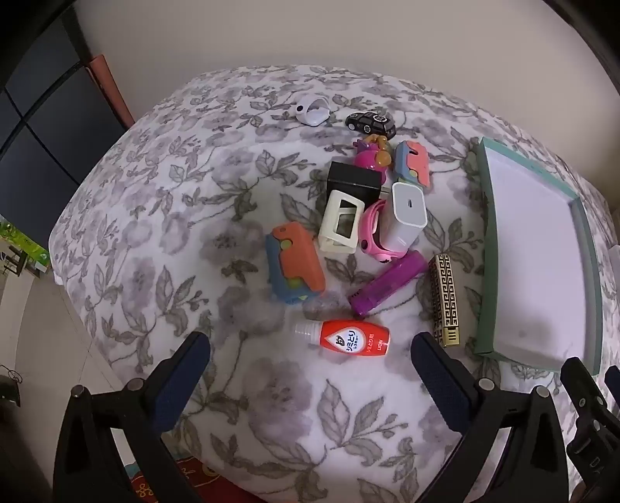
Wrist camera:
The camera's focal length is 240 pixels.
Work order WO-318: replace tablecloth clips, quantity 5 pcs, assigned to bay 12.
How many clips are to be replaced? The work order calls for 5 pcs.
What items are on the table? There is a red bottle, a toy car, a purple cylinder, a pink band, a black box, white gadgets, orange and blue pieces, a patterned bar and a green-rimmed tray, among other small things.
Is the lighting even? No, the corners are darker than the middle of the picture.
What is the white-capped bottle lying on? It is lying on a floral-patterned cloth.
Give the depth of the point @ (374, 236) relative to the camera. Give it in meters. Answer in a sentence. From the viewpoint of this photo, the point @ (374, 236) is 0.194 m away.
